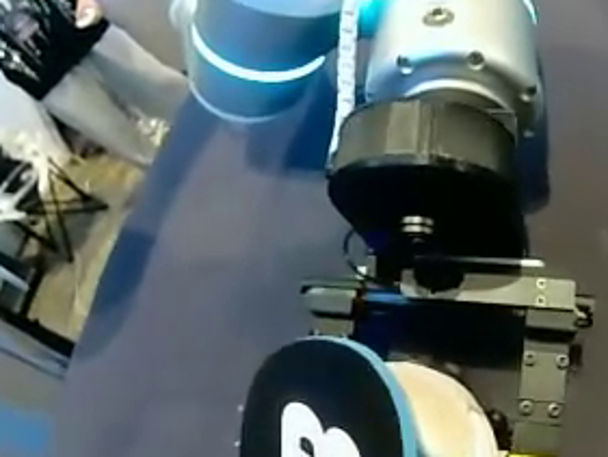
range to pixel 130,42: 142.3 cm
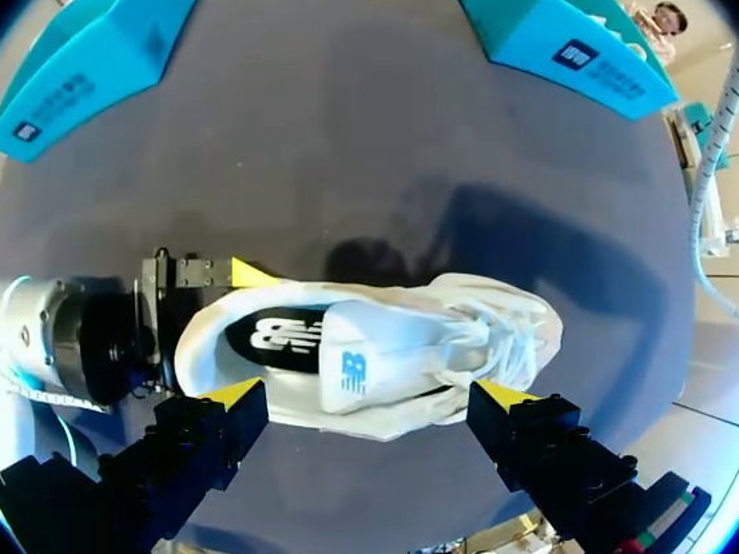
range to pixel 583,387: 27.1 cm
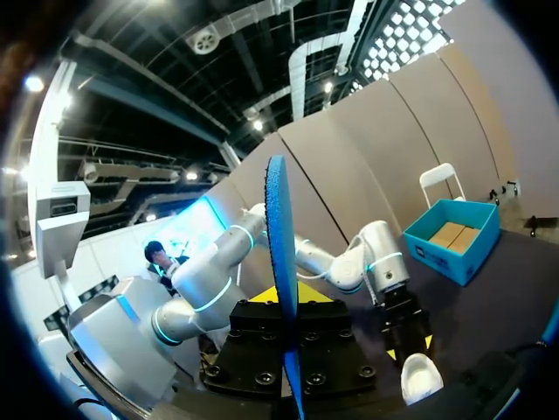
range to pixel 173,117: 317.6 cm
